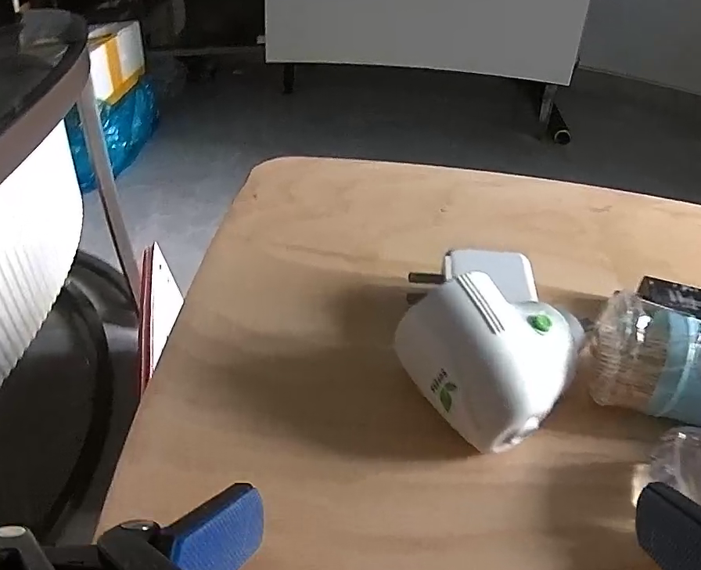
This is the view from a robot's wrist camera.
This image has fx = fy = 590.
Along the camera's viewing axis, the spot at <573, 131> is 125.8 centimetres out.
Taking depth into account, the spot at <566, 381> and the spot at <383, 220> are 15.6 centimetres apart.
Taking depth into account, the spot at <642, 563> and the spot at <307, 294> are 19.1 centimetres apart.
